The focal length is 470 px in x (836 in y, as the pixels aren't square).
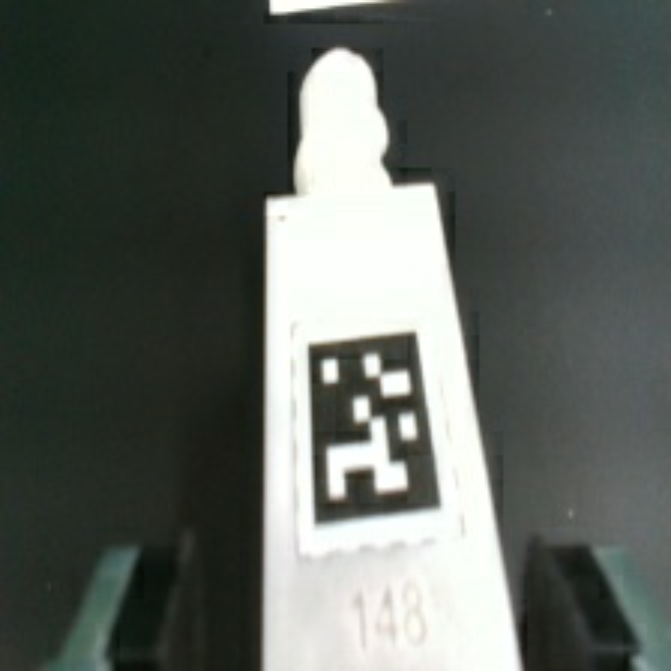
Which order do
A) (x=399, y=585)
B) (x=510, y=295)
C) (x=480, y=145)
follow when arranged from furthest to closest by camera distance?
(x=480, y=145) > (x=510, y=295) > (x=399, y=585)

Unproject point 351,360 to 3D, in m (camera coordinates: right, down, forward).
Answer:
(0.002, 0.003, 0.081)

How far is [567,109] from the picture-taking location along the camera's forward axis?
0.162 meters

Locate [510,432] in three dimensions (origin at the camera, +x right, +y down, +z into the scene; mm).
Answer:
(42, 14, 117)

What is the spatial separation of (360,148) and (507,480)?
0.185 ft

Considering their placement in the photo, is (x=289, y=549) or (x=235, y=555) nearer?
(x=289, y=549)

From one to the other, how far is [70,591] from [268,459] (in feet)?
0.190

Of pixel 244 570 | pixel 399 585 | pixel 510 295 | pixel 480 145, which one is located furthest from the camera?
pixel 480 145

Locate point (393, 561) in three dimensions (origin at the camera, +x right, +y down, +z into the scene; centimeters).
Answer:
(0.8, 1.9, 6.8)

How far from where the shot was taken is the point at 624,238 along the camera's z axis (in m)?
0.140

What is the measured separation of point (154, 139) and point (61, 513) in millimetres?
75

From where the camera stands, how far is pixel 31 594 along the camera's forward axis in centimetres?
10.2

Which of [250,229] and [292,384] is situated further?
[250,229]

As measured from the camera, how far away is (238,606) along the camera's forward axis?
0.102m

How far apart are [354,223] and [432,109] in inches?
3.10

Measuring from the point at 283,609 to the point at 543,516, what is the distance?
69 mm

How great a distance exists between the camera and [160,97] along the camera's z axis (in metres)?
0.164

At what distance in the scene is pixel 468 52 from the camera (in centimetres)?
17.3

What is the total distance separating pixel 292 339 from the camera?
0.274 ft

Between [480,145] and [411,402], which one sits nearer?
[411,402]

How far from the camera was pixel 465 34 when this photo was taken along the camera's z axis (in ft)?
0.582

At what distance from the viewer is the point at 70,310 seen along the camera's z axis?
130 millimetres

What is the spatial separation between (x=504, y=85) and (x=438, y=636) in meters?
0.132
